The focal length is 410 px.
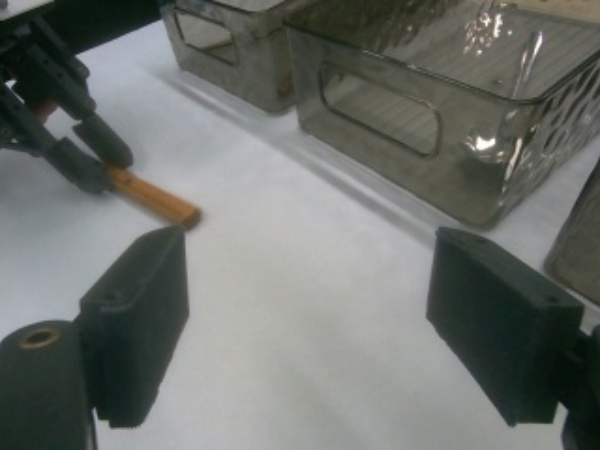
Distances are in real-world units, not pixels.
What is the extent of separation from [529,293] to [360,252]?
14.4 cm

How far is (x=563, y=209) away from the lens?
0.223 metres

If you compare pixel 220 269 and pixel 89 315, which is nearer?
pixel 89 315

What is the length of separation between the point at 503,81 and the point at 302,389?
267mm

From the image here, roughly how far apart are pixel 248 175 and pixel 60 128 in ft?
0.624

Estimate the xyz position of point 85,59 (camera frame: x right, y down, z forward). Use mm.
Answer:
(-234, -181, 426)

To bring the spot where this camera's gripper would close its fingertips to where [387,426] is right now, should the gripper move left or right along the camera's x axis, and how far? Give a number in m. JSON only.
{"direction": "right", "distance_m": 0.033}

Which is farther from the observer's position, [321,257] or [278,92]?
[278,92]

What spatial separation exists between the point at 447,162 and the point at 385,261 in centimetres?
5.7

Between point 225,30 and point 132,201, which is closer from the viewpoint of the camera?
point 132,201

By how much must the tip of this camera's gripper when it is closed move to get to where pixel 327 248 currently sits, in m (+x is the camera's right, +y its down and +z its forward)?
(0.013, 0.006, 0.108)

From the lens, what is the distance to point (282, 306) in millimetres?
199

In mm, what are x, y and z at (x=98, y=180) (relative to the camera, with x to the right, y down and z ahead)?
(-132, -29, 257)

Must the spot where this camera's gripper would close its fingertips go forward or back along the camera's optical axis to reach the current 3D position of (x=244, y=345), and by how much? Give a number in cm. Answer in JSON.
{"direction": "forward", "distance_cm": 7.4}

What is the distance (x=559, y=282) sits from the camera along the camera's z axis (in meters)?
0.193

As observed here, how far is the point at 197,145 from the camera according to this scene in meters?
0.297

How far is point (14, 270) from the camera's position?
9.08 inches

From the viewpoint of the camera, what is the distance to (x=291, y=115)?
1.017ft

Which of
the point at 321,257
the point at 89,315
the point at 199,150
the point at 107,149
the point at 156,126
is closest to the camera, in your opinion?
the point at 89,315

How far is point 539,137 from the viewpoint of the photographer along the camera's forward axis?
187mm

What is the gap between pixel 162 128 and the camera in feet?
1.043

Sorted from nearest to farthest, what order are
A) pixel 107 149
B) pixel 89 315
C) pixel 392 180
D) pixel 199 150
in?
pixel 89 315 < pixel 392 180 < pixel 107 149 < pixel 199 150

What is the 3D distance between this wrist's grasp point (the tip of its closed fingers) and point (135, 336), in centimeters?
5.6

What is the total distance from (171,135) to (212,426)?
8.65 inches

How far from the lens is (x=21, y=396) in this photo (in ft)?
0.162

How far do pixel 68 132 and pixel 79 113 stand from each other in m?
0.085

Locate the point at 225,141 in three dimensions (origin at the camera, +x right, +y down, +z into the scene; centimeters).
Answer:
(-5.5, -6.1, 29.7)
